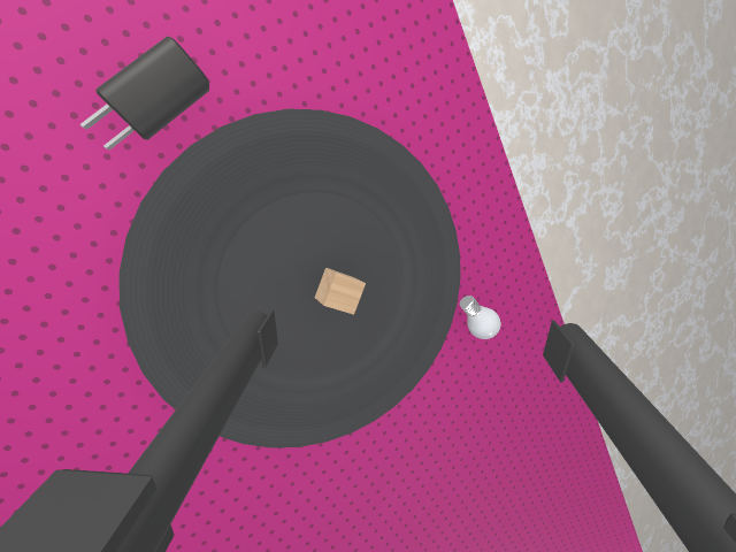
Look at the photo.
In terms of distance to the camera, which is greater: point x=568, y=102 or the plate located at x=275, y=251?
Point x=568, y=102 is the more distant one.
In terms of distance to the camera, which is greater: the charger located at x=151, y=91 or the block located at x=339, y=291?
The block is the more distant one.
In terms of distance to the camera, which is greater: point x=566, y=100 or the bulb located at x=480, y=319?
Point x=566, y=100 is the more distant one.
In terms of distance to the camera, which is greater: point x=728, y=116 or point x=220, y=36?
Point x=728, y=116 is the more distant one.
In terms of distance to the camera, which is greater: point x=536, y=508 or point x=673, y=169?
Point x=673, y=169 is the more distant one.
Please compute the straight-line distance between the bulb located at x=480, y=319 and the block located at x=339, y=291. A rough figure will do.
The distance is about 133mm.
